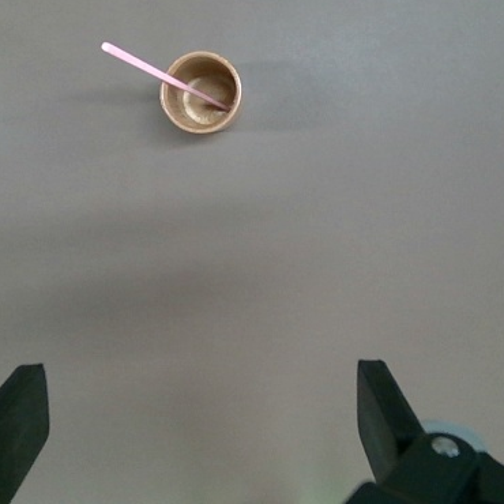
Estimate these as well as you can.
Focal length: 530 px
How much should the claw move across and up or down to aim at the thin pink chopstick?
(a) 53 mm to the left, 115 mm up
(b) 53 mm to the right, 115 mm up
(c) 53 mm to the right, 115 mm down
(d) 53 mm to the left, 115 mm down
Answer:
(a)
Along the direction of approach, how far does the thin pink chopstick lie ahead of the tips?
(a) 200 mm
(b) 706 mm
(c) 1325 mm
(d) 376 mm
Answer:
(d)
